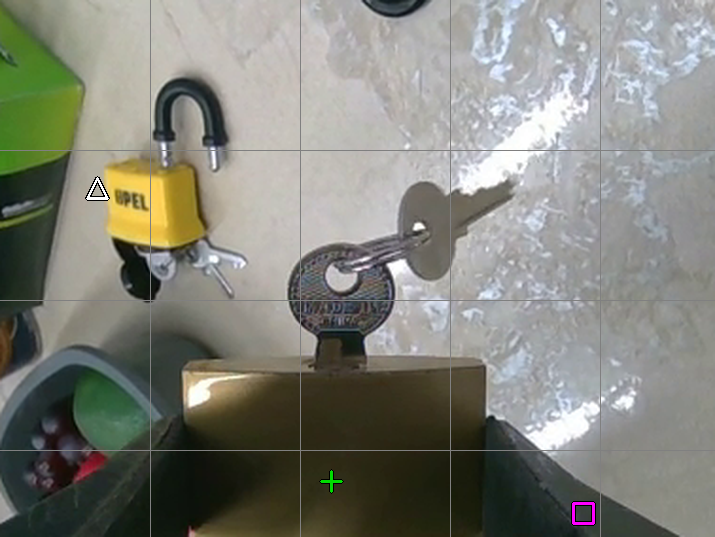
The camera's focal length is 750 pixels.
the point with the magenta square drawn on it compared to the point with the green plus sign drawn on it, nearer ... The point with the magenta square drawn on it.
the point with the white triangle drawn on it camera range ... 41.2 centimeters.
